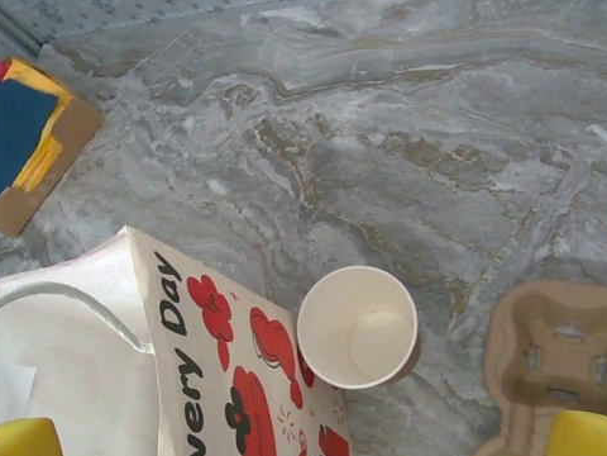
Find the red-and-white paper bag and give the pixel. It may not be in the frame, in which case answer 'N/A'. [234, 430]
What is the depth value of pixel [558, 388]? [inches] 14.1 inches.
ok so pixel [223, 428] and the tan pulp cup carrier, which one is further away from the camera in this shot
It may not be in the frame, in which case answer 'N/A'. The tan pulp cup carrier.
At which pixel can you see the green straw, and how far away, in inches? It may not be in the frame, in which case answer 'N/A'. N/A
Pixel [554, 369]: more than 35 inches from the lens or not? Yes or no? No.
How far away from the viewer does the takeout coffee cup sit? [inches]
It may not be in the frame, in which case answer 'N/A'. 17.1 inches.
